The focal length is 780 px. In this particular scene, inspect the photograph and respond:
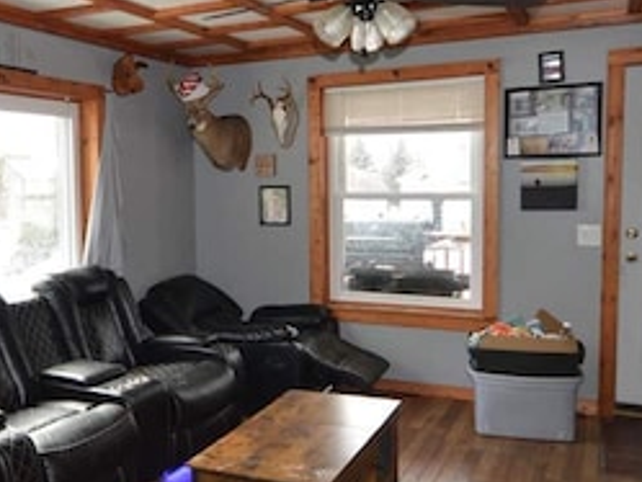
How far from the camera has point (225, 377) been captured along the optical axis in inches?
165

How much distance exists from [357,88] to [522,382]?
2196 mm

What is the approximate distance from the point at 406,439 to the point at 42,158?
8.81 feet

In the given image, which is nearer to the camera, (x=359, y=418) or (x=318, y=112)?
(x=359, y=418)

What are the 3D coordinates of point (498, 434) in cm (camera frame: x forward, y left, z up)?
(458, -96, -108)

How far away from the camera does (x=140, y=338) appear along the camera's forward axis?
4527mm

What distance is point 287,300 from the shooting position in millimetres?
5690

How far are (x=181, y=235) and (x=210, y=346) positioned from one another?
5.00ft

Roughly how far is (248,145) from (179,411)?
2429mm

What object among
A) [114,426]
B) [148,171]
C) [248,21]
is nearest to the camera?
[114,426]

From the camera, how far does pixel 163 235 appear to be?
216 inches

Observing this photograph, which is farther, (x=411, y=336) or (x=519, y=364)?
(x=411, y=336)

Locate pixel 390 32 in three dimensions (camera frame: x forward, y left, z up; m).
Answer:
(2.97, -0.24, 0.78)

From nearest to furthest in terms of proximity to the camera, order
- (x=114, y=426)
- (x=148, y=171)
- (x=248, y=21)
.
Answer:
(x=114, y=426) → (x=248, y=21) → (x=148, y=171)

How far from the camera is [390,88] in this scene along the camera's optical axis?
5.34 metres

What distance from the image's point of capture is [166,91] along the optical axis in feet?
18.0

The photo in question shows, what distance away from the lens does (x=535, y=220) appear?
5.07 meters

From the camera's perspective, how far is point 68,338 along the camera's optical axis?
4055 mm

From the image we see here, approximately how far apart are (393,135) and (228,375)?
2103 millimetres

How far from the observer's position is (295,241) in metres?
5.63

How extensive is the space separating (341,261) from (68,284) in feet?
6.80

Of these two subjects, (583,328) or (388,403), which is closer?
(388,403)

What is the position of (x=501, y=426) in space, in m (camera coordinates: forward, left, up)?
(4.58, -0.97, -1.04)
